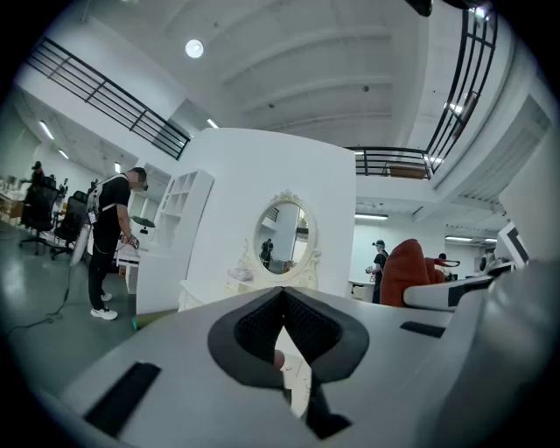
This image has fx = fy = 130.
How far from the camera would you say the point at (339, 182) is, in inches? 36.3 inches.
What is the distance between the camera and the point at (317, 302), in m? 0.079 meters.
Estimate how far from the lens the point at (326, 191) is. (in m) 0.940 meters.
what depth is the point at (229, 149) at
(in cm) 172.9 centimeters.
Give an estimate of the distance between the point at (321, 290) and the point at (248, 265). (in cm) 58.4 centimeters.
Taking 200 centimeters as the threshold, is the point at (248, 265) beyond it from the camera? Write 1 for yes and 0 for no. 0
